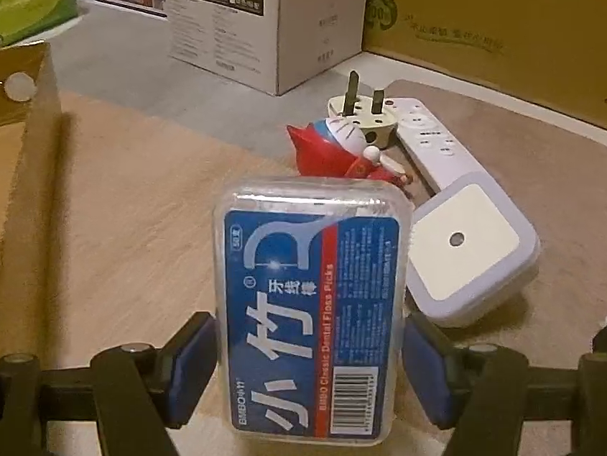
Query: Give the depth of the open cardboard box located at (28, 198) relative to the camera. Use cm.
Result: About 24.2 cm
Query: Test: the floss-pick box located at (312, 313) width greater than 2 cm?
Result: Yes
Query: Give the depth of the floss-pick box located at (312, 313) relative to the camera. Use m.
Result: About 0.145 m
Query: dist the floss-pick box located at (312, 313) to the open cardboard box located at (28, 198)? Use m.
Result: About 0.175 m
